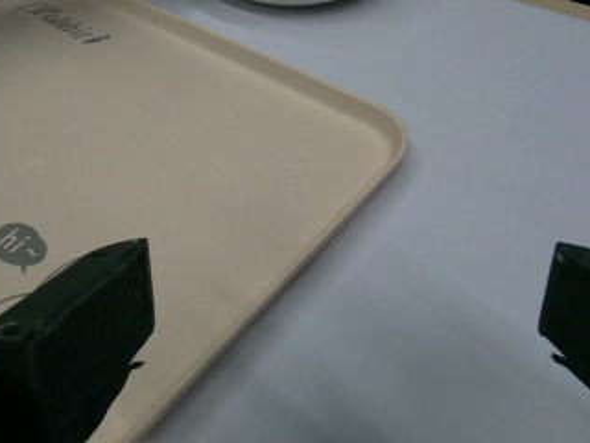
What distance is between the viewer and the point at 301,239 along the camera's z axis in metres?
0.189

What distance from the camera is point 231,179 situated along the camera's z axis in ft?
0.700

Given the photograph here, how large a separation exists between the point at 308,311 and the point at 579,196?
159mm

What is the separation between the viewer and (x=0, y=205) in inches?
8.02

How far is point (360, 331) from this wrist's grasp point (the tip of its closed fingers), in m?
0.065

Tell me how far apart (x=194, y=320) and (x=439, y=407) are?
0.099m

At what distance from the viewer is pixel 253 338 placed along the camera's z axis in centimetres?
16.2

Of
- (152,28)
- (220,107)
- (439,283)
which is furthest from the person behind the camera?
(152,28)

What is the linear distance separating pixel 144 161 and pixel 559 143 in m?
0.241

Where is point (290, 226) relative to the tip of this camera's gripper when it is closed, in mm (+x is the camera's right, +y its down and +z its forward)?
(-14, -4, 81)

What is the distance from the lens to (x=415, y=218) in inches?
7.84

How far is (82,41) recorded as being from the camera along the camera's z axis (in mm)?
305

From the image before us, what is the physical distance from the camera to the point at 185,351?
0.156 meters

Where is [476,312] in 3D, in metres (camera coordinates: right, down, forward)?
(0.077, 0.039, 0.167)

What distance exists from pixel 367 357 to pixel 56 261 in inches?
5.63

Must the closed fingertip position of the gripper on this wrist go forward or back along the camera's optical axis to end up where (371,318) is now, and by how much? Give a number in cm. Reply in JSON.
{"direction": "forward", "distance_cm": 5.4}

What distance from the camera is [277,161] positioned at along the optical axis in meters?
0.222

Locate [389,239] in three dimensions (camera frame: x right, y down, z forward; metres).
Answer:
(0.046, 0.008, 0.192)

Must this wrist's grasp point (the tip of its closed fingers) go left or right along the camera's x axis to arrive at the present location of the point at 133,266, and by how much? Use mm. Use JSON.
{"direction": "left", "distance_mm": 45}

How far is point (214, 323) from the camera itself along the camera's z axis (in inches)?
6.42

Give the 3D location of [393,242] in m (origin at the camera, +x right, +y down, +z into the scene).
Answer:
(0.047, 0.010, 0.190)

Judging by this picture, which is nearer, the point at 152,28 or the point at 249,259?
the point at 249,259

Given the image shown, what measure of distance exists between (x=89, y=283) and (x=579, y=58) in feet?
1.184

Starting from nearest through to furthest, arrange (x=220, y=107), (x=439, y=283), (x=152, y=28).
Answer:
(x=439, y=283), (x=220, y=107), (x=152, y=28)

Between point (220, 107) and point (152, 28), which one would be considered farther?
point (152, 28)

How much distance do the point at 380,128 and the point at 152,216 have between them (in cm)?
13.6

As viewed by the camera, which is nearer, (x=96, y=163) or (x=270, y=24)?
(x=96, y=163)
